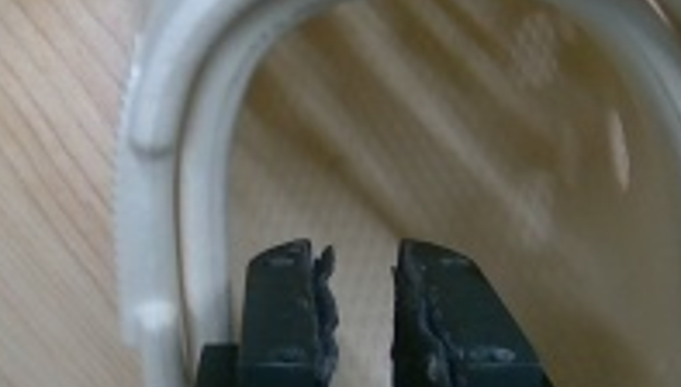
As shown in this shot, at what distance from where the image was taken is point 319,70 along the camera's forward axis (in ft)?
0.625

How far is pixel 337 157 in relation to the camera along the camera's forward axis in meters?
0.186

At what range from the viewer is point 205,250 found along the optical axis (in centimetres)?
9.2

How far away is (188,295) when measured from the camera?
9.4 cm

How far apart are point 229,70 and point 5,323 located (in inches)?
4.35

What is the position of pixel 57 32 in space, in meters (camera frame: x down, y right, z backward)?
(-0.041, -0.073, -0.194)

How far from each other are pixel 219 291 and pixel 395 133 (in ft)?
0.332

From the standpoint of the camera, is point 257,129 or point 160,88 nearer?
point 160,88

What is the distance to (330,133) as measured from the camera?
0.615ft

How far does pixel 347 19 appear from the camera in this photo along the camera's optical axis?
0.192 metres

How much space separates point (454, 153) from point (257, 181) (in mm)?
48

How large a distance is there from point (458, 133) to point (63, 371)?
0.354 feet

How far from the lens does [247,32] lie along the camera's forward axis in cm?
8.5

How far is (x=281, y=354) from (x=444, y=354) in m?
0.017

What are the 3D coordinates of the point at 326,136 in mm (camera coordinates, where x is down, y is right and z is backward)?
(-14, -4, -187)

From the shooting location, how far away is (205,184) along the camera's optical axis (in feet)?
0.293

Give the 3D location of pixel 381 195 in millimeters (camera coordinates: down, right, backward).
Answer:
(1, 10, -182)

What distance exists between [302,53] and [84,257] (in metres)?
0.073

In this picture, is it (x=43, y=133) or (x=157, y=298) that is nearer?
(x=157, y=298)

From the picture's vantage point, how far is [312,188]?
183mm
